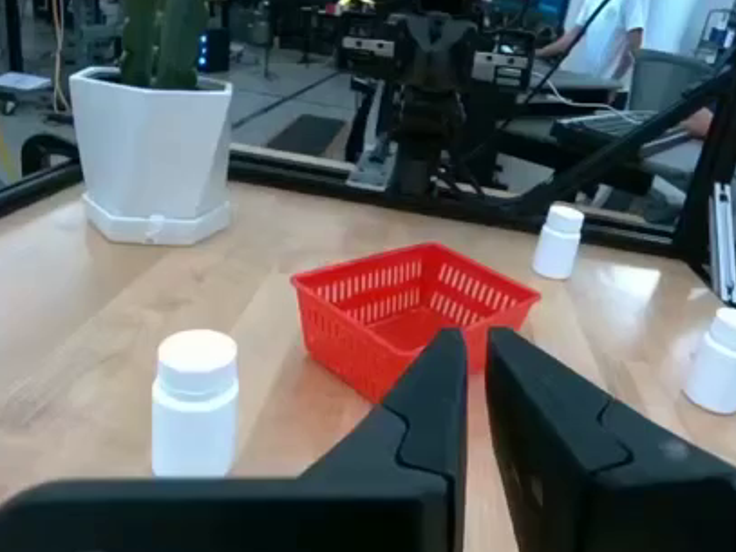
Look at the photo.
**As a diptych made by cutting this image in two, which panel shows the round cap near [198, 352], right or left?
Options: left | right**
left

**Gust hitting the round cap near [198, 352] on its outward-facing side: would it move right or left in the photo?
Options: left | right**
right

